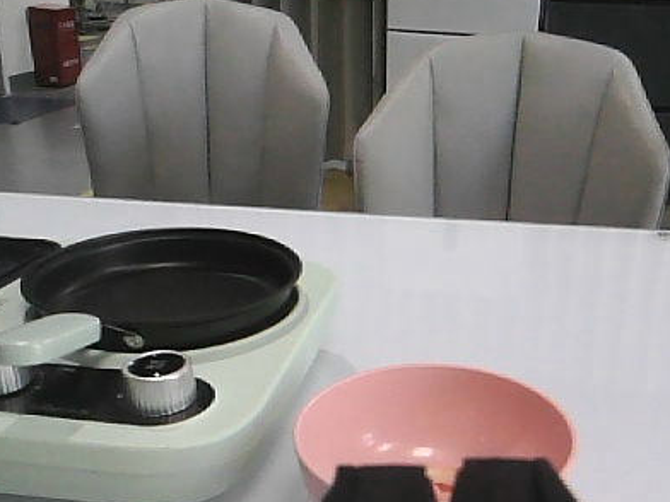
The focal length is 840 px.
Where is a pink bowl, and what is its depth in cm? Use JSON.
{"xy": [431, 417], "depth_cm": 44.1}
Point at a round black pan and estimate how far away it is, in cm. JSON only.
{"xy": [187, 289], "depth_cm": 55.0}
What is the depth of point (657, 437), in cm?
50.9
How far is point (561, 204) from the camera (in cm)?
131.4
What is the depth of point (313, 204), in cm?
174.6
